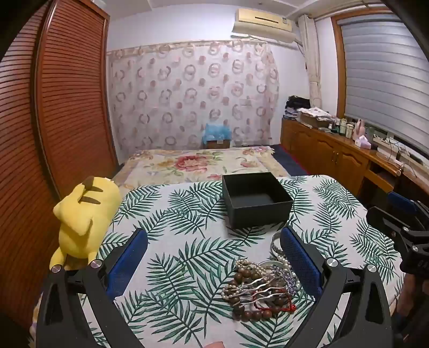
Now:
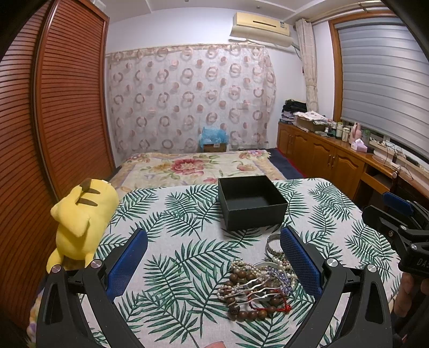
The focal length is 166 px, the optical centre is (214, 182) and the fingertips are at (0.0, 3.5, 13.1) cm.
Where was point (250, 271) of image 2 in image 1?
[255, 270]
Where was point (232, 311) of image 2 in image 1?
[237, 311]
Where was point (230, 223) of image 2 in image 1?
[234, 220]
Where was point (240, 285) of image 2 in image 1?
[244, 285]
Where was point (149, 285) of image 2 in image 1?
[153, 285]
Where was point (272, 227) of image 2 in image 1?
[277, 224]
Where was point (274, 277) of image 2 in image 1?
[279, 277]
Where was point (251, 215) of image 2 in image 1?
[256, 213]
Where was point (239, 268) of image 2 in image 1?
[243, 267]
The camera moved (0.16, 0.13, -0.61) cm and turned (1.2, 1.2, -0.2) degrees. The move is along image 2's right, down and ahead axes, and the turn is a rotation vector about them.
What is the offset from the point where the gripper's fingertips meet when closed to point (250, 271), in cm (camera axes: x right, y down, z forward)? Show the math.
Same point in image 1: (255, 270)
Lens distortion: too large to triangulate
Estimated depth ≈ 22.5 cm
Right of the camera ≈ 5.6 cm
Down from the camera ≈ 13.9 cm
Offset = (right, down, depth) - fingertips = (5.6, 13.9, 22.5) - (0.0, 3.5, 13.1) = (5.6, 10.4, 9.4) cm
Would the fingertips close on that exact spot? no
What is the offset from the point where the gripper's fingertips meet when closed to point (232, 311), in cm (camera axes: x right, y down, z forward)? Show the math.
Same point in image 1: (237, 311)
Lens distortion: too large to triangulate
Estimated depth ≈ 17.3 cm
Right of the camera ≈ 2.5 cm
Down from the camera ≈ 17.7 cm
Offset = (right, down, depth) - fingertips = (2.5, 17.7, 17.3) - (0.0, 3.5, 13.1) = (2.5, 14.2, 4.2) cm
Would the fingertips close on that exact spot? no
